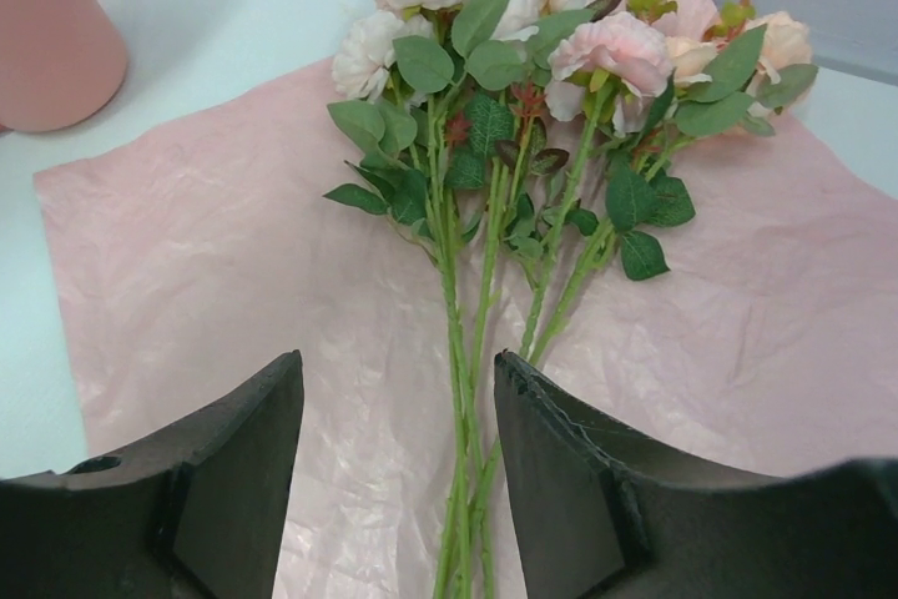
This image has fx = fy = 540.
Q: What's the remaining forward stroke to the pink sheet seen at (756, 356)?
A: About 8.8 cm
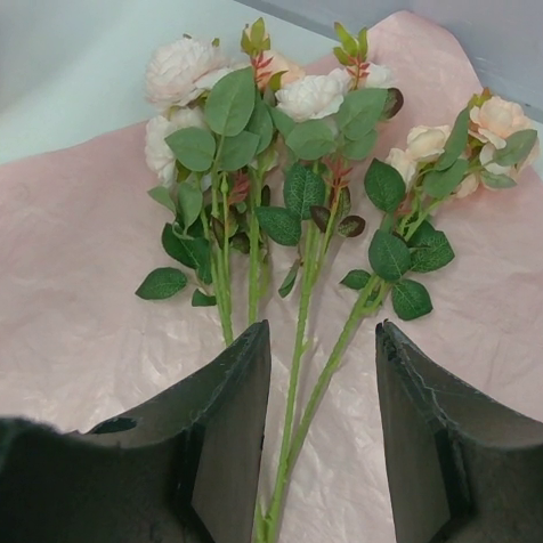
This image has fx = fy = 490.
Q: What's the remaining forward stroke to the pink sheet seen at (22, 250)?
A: About 18.4 cm
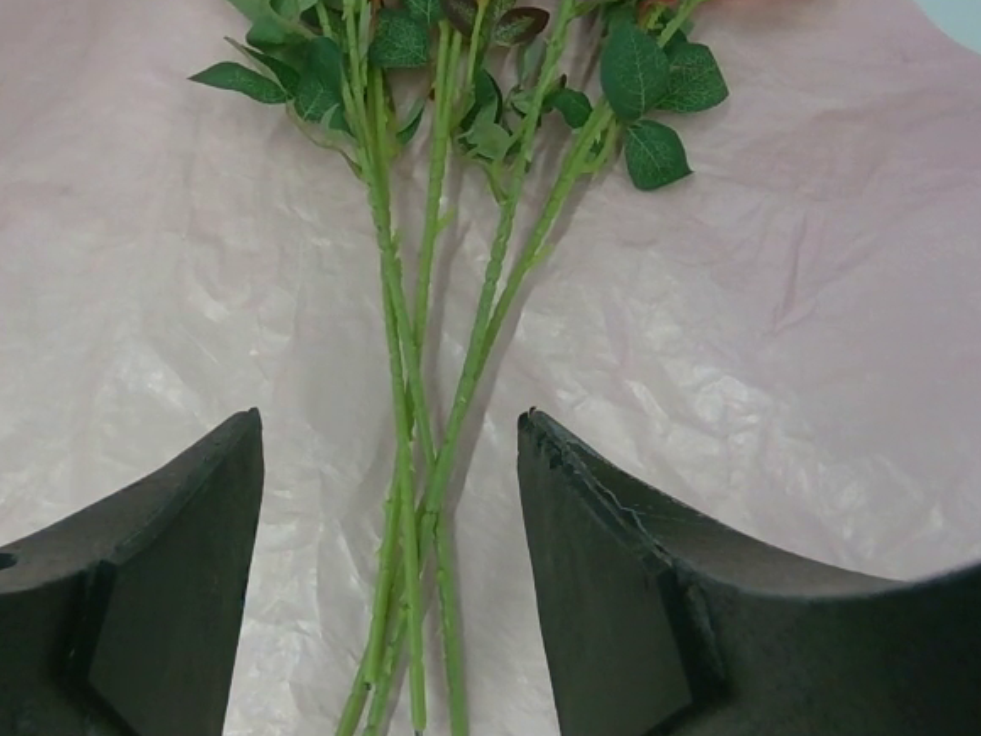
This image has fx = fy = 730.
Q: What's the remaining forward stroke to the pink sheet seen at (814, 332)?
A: About 10.4 cm
